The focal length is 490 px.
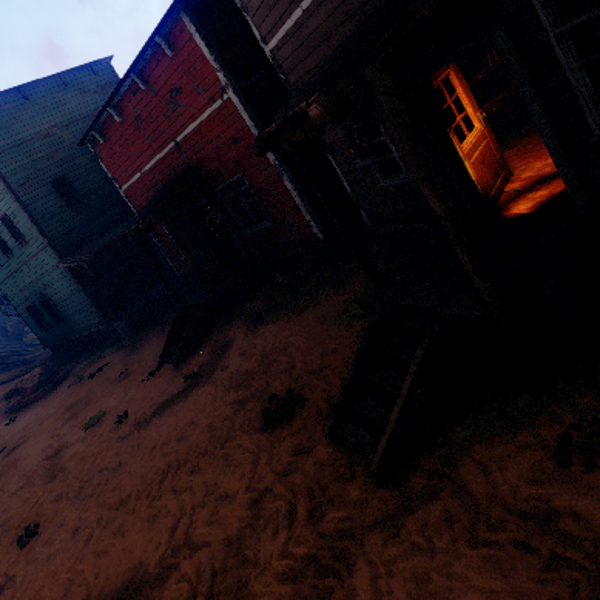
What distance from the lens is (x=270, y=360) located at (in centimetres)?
940

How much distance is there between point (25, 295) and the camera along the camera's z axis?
22905 millimetres

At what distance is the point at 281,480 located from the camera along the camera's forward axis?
21.2 feet

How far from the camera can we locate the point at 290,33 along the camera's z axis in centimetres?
812

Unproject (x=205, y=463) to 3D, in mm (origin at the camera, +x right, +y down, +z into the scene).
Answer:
(-1524, 2533, 7813)

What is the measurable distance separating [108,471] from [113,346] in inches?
419

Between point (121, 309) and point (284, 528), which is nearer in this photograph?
point (284, 528)

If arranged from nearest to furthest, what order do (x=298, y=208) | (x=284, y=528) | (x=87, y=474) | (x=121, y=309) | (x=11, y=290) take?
(x=284, y=528) < (x=87, y=474) < (x=298, y=208) < (x=121, y=309) < (x=11, y=290)

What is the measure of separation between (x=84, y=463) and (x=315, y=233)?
24.0 feet

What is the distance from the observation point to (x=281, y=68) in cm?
912

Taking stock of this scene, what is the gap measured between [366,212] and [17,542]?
910cm

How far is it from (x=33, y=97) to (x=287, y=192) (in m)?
14.8

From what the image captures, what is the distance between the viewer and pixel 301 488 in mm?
6123

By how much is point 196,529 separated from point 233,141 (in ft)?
28.1

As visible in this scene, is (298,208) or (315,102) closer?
(315,102)

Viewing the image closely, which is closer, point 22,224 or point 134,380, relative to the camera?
point 134,380

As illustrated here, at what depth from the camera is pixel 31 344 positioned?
1481 inches

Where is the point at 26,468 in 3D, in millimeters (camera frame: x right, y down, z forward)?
(-7116, 4326, 12386)

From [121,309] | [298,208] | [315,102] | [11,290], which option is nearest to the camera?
[315,102]

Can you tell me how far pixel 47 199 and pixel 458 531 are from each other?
19602 mm

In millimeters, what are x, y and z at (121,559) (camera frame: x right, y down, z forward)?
(-2509, 3549, 6845)

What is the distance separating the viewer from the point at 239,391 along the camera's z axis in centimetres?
933

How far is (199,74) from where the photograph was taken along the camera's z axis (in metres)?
10.9
